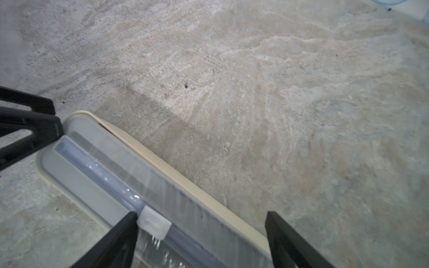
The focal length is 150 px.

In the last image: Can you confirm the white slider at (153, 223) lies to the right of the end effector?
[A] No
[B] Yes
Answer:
A
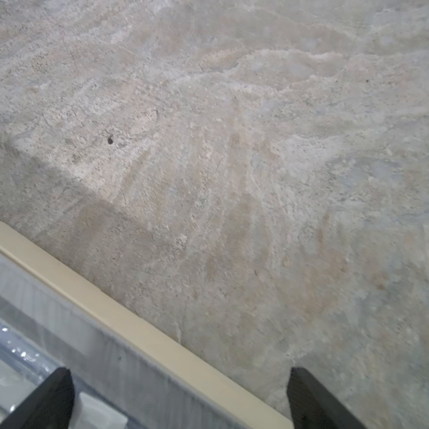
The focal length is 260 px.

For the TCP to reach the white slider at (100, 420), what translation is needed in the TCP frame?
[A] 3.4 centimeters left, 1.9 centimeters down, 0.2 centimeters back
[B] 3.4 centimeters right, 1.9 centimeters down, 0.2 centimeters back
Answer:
A
